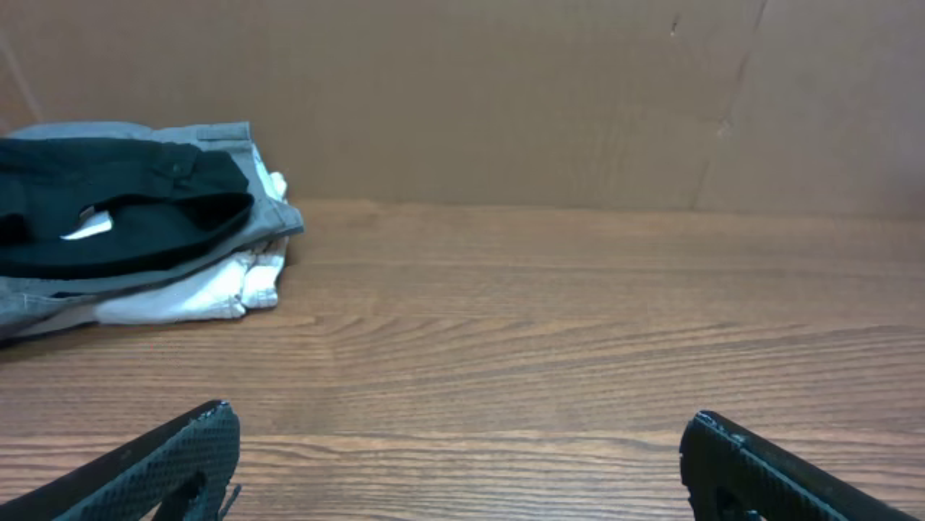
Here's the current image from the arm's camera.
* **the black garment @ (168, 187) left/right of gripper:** left
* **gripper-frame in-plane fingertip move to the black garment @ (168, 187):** left: 238 mm and down: 38 mm
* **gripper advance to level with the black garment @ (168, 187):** 291 mm
